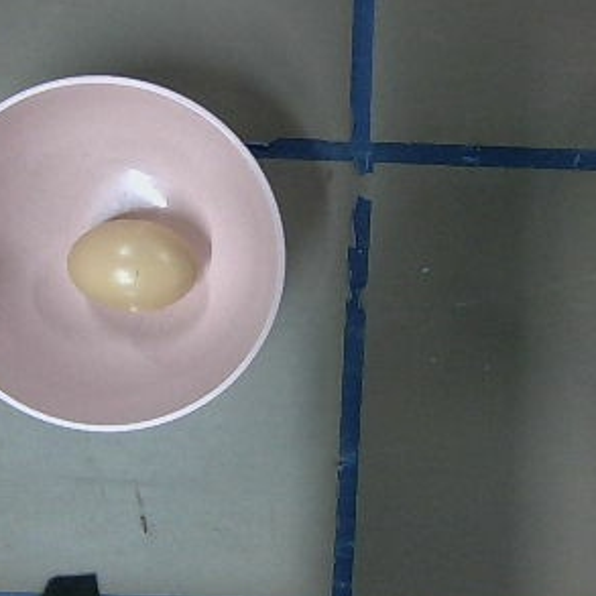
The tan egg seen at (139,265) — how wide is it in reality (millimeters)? Roughly 41 millimeters.
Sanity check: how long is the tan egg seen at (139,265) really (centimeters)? Roughly 5.8 centimeters.
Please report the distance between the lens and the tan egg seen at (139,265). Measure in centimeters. Roughly 41.6 centimeters.
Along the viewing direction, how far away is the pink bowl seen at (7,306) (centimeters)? Roughly 43.1 centimeters.
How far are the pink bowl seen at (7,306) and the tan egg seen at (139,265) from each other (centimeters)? Roughly 6.7 centimeters.
